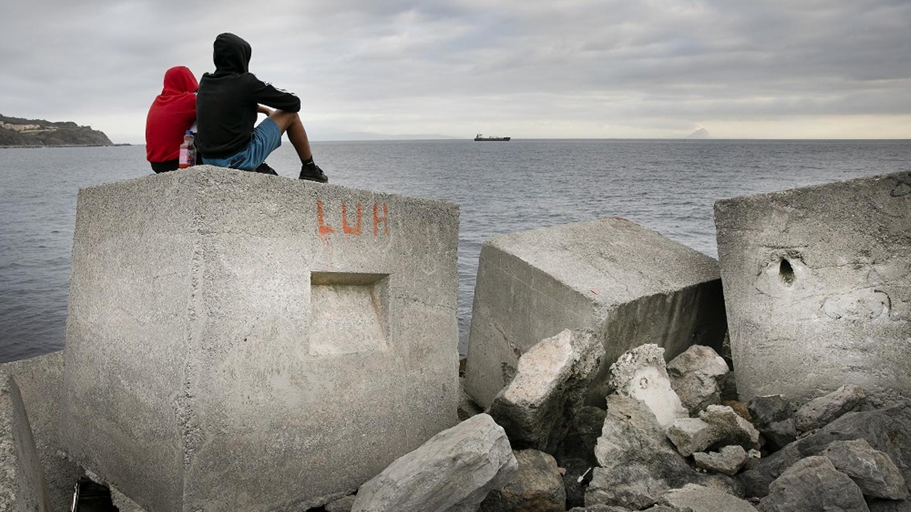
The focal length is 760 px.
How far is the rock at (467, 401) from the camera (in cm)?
508.2
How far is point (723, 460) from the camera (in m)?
3.47
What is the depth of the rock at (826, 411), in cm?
389.3
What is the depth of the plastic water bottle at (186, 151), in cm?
370.9
